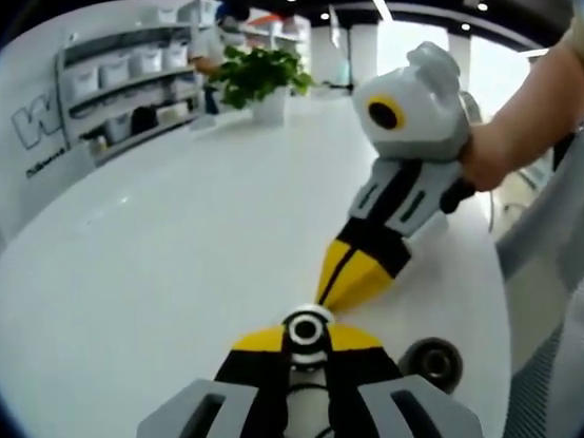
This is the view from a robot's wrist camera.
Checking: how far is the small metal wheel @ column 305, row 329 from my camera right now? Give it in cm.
11.2 centimetres.
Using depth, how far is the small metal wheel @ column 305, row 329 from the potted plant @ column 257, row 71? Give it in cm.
72.0 centimetres.
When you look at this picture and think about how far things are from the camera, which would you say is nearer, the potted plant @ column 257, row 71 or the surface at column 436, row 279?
The surface at column 436, row 279.
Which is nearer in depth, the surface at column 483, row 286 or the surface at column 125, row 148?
The surface at column 483, row 286.
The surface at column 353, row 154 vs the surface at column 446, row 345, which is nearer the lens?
The surface at column 446, row 345.
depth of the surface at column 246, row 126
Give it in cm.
72.5 centimetres.
